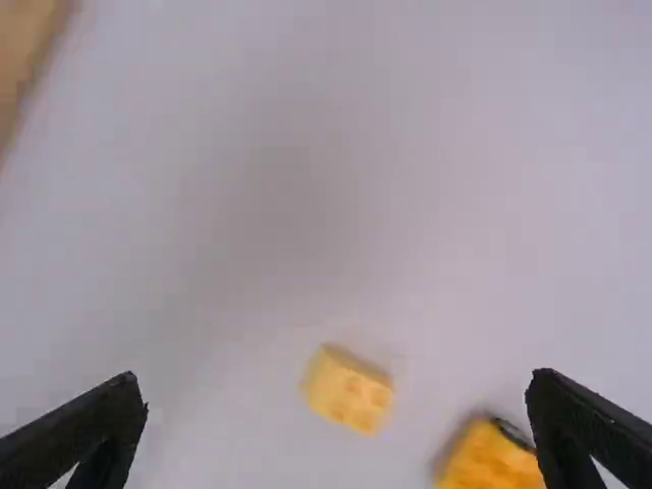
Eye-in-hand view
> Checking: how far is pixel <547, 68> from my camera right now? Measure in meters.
0.233 m from the camera.
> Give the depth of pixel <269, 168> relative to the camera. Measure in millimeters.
237 mm.
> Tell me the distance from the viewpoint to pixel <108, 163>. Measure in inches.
Approximately 9.3 in.
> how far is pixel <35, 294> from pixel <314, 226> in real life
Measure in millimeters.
The distance is about 178 mm.
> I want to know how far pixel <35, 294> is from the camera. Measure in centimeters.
Its depth is about 24.3 cm.
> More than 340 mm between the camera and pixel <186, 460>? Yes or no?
no
